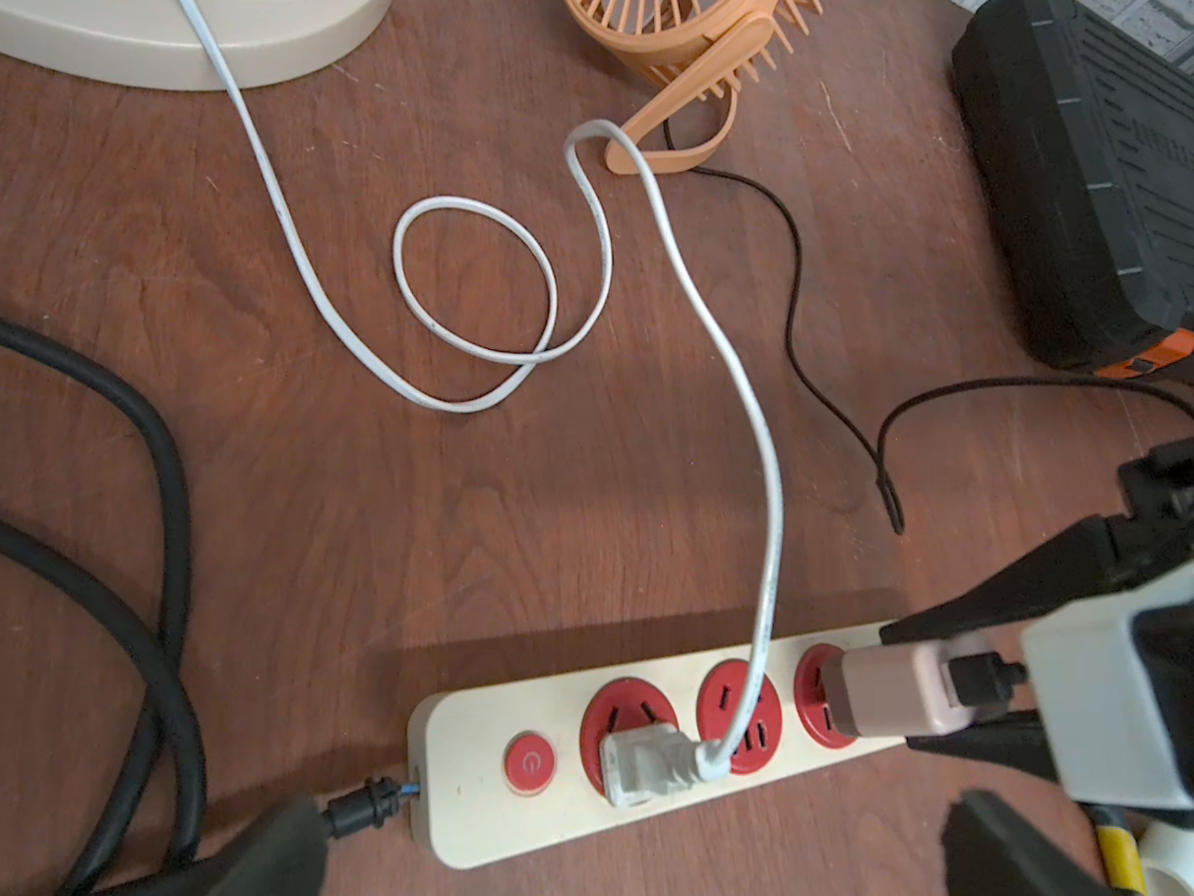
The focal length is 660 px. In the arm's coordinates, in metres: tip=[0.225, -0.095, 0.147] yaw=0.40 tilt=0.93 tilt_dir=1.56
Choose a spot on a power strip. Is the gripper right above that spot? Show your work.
Power strip: at (506, 800)
Where the gripper would land: (453, 760)
Gap right in the image ≈ 0.016 m
Gap up in the image ≈ -0.011 m
Image right, in the arm's axes = (cos(yaw), sin(yaw)) = (cos(0.40), sin(0.40)) = (0.921, 0.389)
Image up, in the arm's axes = (-sin(yaw), cos(yaw)) = (-0.389, 0.921)
Move = gap right * image right + gap up * image up = 0.016 * (0.921, 0.389) + (-0.011) * (-0.389, 0.921) = (0.019, -0.004) m
New position = tip + move = (0.225, -0.095) + (0.019, -0.004) = (0.244, -0.099) m
Length of the move = sqrt(0.019^2 + (-0.004)^2) = 0.019 m
Lined up (within 0.02 m)? 0.019 < 0.02, so yes
